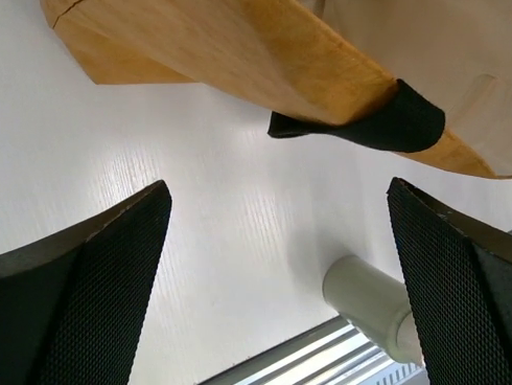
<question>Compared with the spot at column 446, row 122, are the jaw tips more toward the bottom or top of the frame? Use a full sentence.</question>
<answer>The jaw tips are nearer the bottom of the frame than the spot at column 446, row 122.</answer>
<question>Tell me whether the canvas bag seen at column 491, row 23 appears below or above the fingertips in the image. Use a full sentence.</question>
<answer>The canvas bag seen at column 491, row 23 appears above the fingertips in the image.</answer>
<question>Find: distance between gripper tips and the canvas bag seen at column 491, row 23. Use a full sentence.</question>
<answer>The canvas bag sits 23.1 cm from the gripper's fingertips.</answer>
